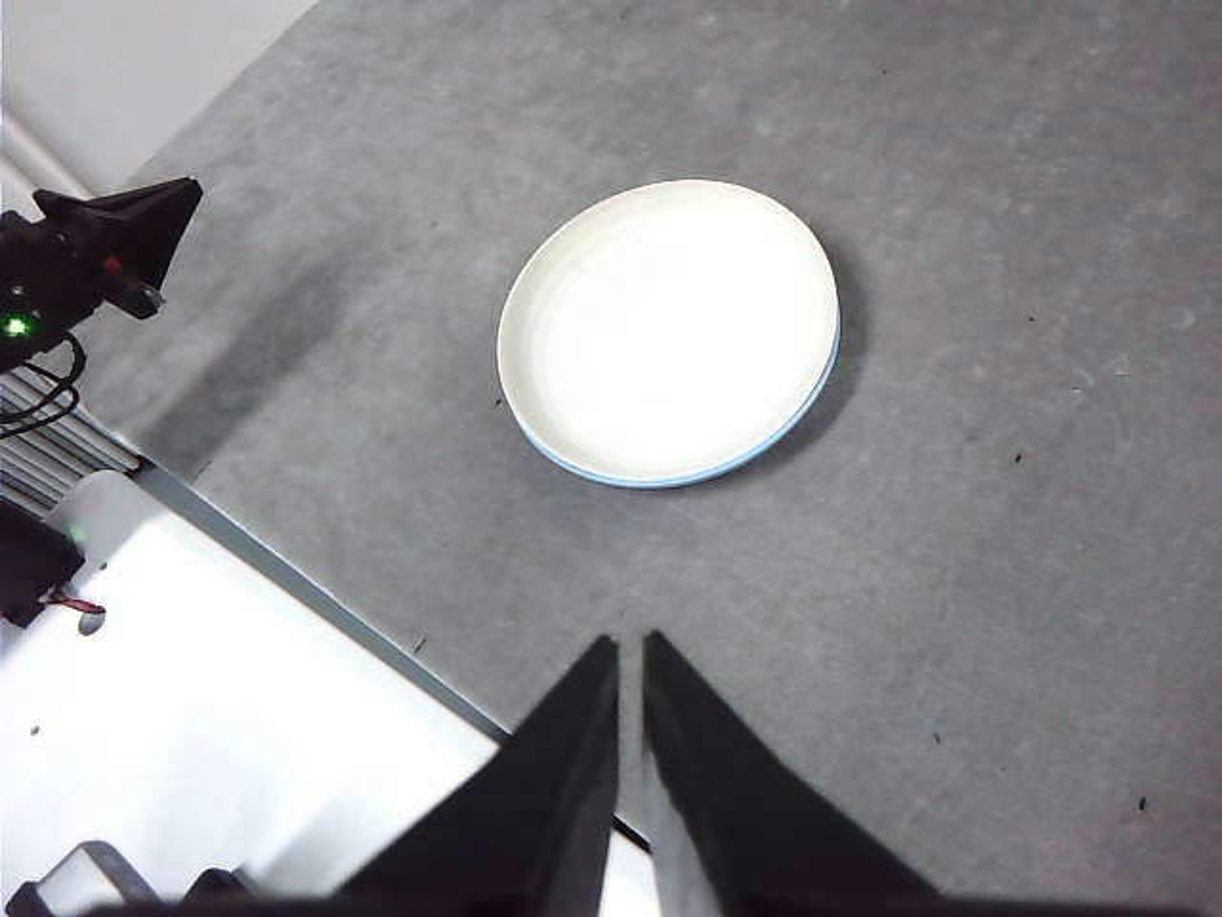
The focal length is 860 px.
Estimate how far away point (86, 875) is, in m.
0.387
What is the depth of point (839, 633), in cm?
41.7
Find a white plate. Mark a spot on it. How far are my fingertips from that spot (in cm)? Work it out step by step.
Where the fingertips would meet: pixel (633, 662), depth ≈ 12.3 cm
White plate: pixel (669, 335), depth ≈ 52.0 cm
Ahead = object depth − fingertip depth = 52.0 − 12.3 = 39.7 cm
Right of the fingertips ≈ 2.5 cm
Down from the fingertips ≈ -10.3 cm
Straight-line distance = √(ahead² + right² + down²) = √(39.7² + 2.5² + (-10.3)²) = 41.1 cm
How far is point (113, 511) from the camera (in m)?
0.572
